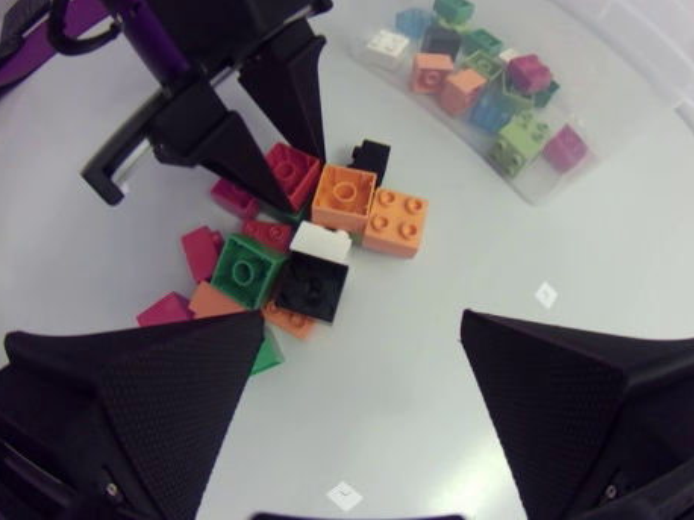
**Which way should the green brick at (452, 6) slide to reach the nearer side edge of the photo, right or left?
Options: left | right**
right

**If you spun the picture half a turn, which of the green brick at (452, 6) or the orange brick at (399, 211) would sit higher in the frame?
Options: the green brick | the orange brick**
the orange brick

